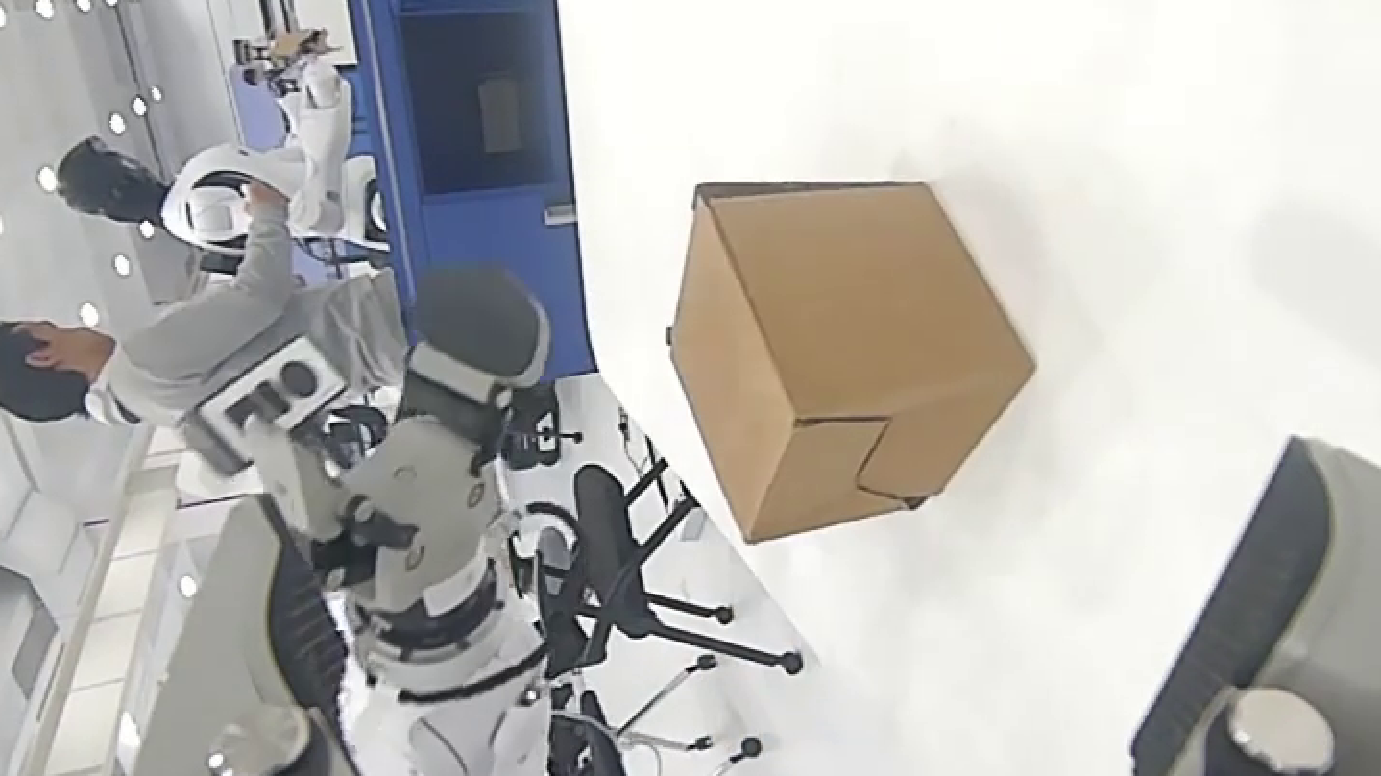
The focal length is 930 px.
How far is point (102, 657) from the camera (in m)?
5.36
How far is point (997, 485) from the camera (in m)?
0.31
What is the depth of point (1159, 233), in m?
0.23
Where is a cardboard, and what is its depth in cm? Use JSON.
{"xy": [842, 346], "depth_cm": 27.0}
